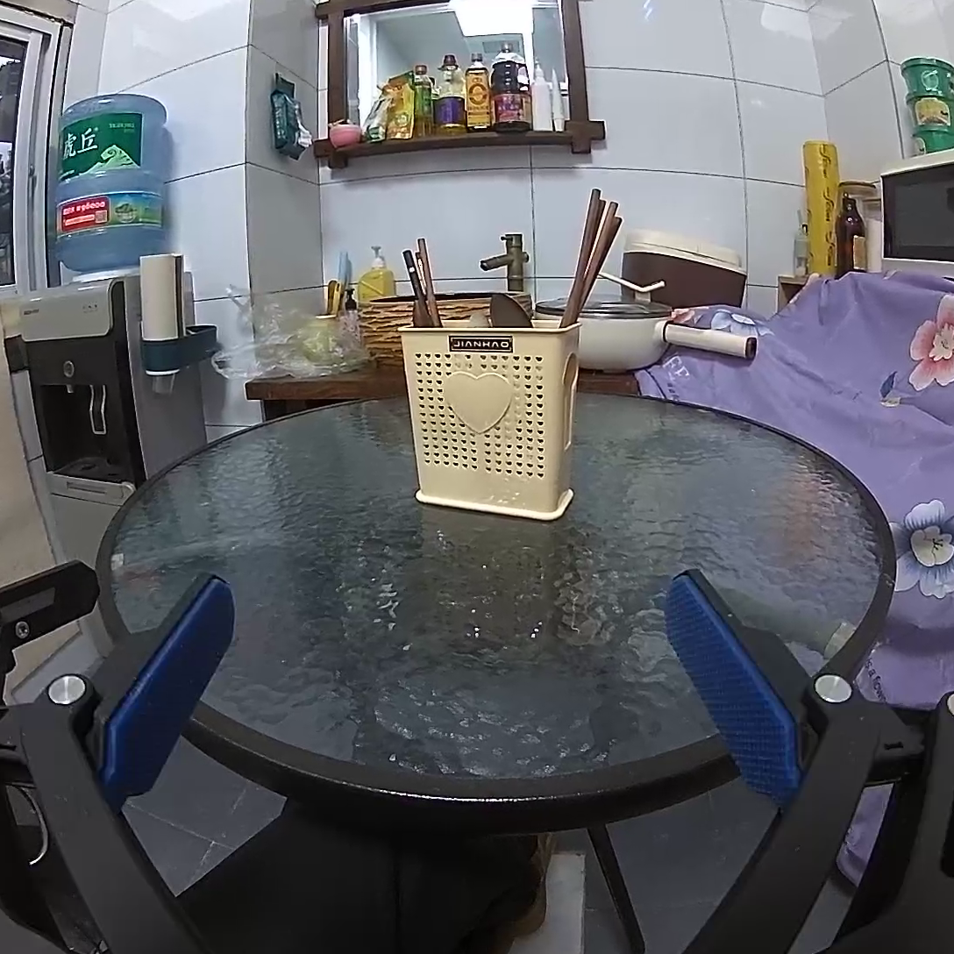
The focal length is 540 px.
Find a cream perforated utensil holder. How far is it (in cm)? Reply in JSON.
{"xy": [488, 393], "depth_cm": 41.9}
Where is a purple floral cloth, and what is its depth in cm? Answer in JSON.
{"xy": [849, 365], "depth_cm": 76.3}
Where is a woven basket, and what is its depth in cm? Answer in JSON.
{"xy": [381, 317], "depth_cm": 105.8}
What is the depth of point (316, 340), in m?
1.13
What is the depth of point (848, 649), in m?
0.23
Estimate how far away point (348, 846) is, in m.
0.23
